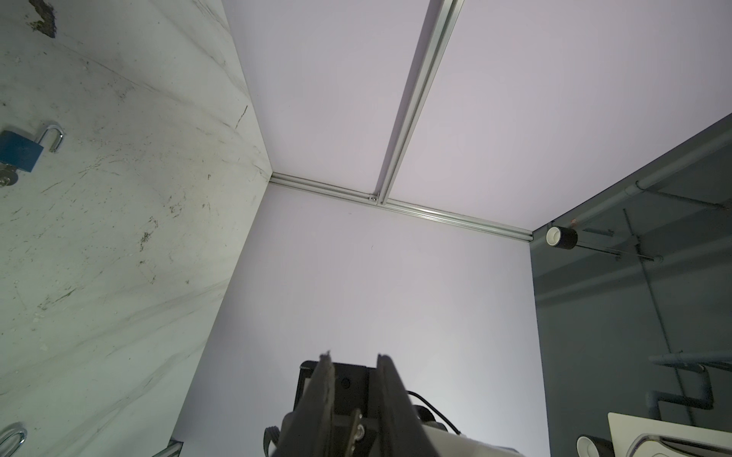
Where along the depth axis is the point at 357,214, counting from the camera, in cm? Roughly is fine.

Roughly 91 cm.

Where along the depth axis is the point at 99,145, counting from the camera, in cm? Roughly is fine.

Roughly 29 cm.

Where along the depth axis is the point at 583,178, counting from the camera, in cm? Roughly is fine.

Roughly 66 cm.

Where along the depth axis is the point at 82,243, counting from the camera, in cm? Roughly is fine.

Roughly 30 cm.

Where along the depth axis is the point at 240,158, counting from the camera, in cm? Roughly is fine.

Roughly 63 cm.

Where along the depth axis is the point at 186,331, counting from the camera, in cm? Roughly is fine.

Roughly 55 cm.

